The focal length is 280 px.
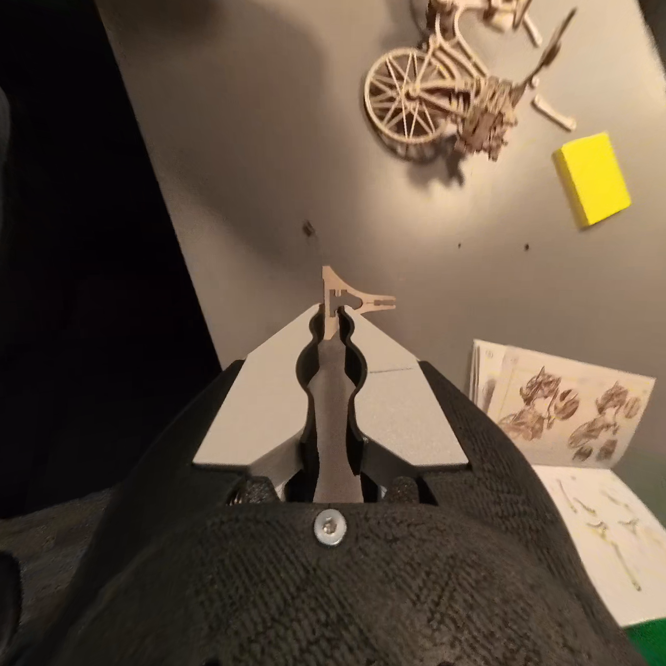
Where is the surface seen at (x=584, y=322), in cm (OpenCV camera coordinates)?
(23.3, -1.0, 25.9)

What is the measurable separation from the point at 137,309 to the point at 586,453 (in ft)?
1.271

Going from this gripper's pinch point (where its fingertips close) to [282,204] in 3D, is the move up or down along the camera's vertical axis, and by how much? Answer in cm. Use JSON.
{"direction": "up", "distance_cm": 6.6}

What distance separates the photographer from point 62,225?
0.202m

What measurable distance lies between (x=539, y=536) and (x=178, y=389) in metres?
0.255

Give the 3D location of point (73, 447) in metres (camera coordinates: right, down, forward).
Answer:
(-0.202, 0.089, 0.218)

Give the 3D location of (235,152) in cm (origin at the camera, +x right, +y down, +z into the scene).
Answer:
(-5.8, -10.7, 16.5)

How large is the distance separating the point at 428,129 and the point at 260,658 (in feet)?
0.860

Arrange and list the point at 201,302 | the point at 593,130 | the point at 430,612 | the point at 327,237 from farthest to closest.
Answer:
the point at 593,130 → the point at 327,237 → the point at 201,302 → the point at 430,612

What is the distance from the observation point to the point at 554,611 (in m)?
0.041

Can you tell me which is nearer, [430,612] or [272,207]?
[430,612]

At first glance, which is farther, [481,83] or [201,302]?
[481,83]

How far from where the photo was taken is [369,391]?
84mm

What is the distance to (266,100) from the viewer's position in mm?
175

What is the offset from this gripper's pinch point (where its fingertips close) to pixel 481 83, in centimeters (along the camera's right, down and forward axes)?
(10.5, -16.3, 4.4)

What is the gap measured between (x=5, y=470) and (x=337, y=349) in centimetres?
26.2

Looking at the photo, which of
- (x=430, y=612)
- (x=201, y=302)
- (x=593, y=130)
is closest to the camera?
(x=430, y=612)

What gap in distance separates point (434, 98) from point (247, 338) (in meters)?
0.215

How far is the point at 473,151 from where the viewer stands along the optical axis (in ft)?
0.695

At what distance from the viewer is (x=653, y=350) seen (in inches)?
11.48

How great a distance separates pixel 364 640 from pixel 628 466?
362mm

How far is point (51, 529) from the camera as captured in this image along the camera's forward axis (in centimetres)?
67.9

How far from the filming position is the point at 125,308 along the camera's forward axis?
0.228 meters

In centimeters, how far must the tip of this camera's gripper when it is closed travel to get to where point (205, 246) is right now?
7.9

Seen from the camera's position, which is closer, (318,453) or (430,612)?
(430,612)

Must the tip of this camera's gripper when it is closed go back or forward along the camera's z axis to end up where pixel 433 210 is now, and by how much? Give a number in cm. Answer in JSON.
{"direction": "forward", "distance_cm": 5.8}

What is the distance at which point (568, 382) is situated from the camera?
204mm
